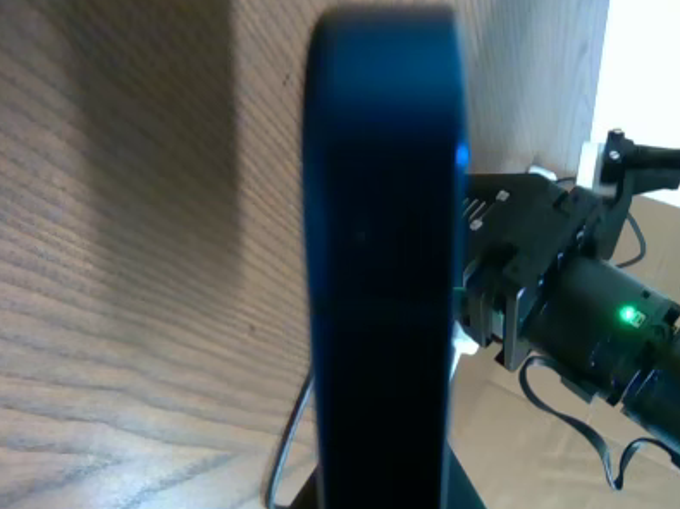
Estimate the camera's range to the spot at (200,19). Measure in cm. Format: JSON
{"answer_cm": 16.0}
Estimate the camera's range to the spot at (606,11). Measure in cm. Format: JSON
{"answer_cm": 60.2}
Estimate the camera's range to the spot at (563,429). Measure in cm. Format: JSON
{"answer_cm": 86.3}
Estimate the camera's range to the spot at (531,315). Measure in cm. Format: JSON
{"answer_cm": 25.8}
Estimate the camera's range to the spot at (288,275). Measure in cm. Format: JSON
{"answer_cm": 25.4}
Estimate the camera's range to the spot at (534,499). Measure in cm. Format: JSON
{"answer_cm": 84.8}
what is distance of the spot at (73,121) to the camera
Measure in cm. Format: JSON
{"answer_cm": 14.1}
